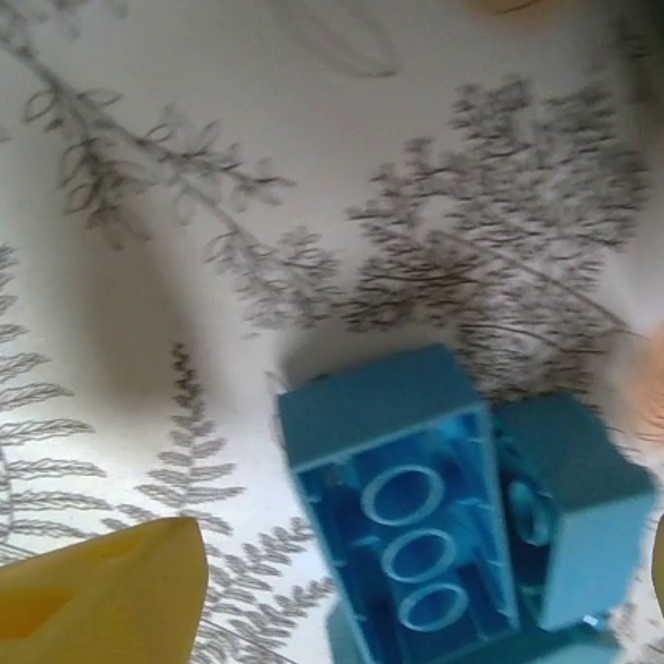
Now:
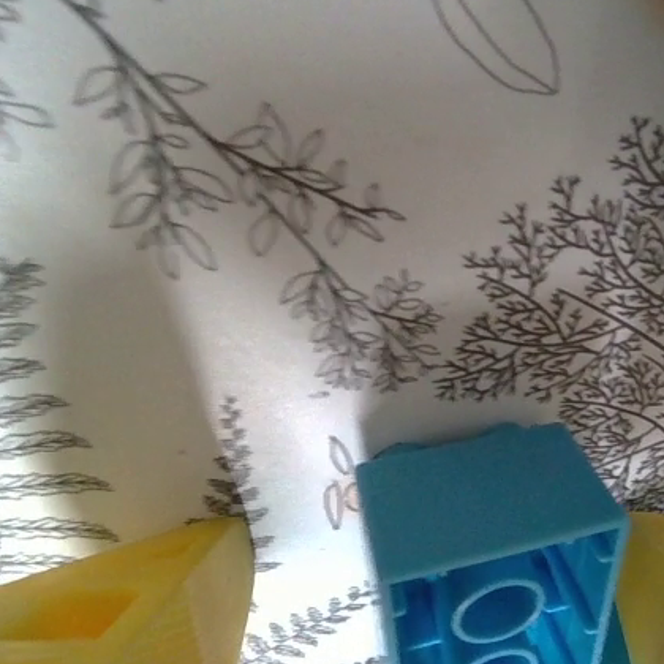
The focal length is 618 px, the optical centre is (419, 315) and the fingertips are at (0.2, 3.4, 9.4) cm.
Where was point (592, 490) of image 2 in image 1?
[455, 385]
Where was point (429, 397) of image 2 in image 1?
[342, 331]
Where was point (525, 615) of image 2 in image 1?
[425, 496]
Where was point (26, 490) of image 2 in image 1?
[25, 436]
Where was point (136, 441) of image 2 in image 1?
[108, 387]
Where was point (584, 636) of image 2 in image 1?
[484, 512]
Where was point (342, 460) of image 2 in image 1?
[279, 391]
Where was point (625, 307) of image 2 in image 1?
[494, 240]
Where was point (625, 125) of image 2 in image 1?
[457, 93]
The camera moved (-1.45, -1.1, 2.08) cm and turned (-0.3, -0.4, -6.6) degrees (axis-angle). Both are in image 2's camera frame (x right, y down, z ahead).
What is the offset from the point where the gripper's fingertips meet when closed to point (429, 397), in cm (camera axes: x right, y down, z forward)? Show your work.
Same point in image 1: (342, 331)
Lens distortion: small
Without the rotation = (342, 331) rotated by (0.3, 0.4, 6.6) degrees = (345, 319)
Disparity in x = 345 - 429 = -84 px
Pixels from centre = 345 - 419 = -74 px
Depth = (focal length · move right - pixels from centre · move ahead) / disparity = (618 · (-1.45) - (-74) · 2.08) / (-84) = (-896.1 - (-153.92)) / (-84) = -742.18 / (-84) = 8.8 cm
Right of the camera = (x - centre x) · depth / focal length = (429 - 419) · 8.8 / 618 = 0.1 cm
Down from the camera = (y - centre y) · depth / focal length = (397 - 315) · 8.8 / 618 = 1.2 cm
From the fingertips = (right, down, depth) - fingertips = (0.1, 1.2, 8.8) - (0.2, 3.4, 9.4) = (-0.1, -2.2, -0.6) cm
Would the fingertips close on that exact spot? no
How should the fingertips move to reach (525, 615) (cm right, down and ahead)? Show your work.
Same point in image 1: (425, 496)
Lens distortion: small
Without the rotation = (425, 496) rotated by (0.3, 0.4, 6.6) degrees = (409, 492)
Disparity in y = 492 - 615 = -123 px
Pixels from centre = 492 - 315 = 177 px
Depth = (focal length · move down - pixels from centre · move ahead) / disparity = (618 · (-1.1) - 177 · 2.08) / (-123) = (-679.8 - 368.16) / (-123) = -1047.96 / (-123) = 8.5 cm
Right of the camera = (x - centre x) · depth / focal length = (525 - 419) · 8.5 / 618 = 1.5 cm
Down from the camera = (y - centre y) · depth / focal length = (615 - 315) · 8.5 / 618 = 4.1 cm
From the fingertips = (right, down, depth) - fingertips = (1.5, 4.1, 8.5) - (0.2, 3.4, 9.4) = (1.3, 0.7, -0.9) cm
Would the fingertips close on that exact spot? yes
